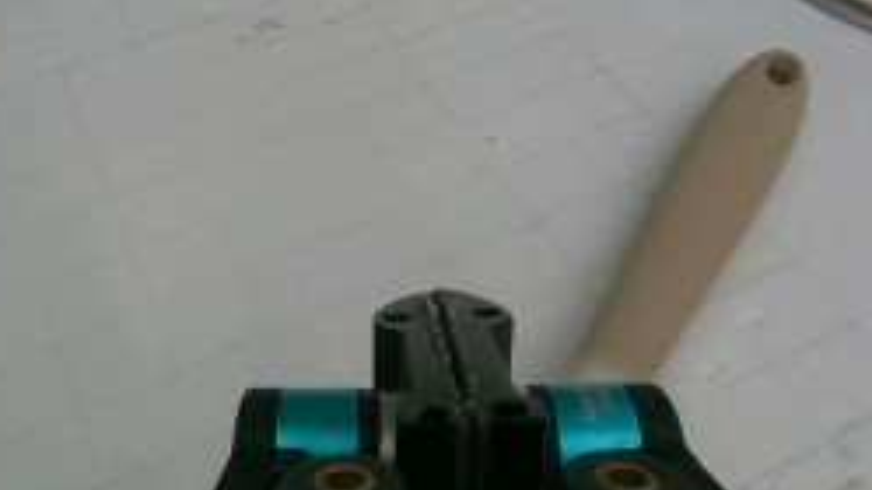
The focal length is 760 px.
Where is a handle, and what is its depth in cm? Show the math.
Pixel: (698, 190)
Edge pixels: (657, 201), (735, 247)
Size in the image = √((735 − 657)² + (247 − 201)²) = 91 px
True size ≈ 2.2 cm
Depth = focal length × true size / size in the image = 760 × 2.2 / 91 = 18.4 cm
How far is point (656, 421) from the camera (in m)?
0.079
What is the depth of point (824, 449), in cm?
15.6
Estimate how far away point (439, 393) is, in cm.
8.0
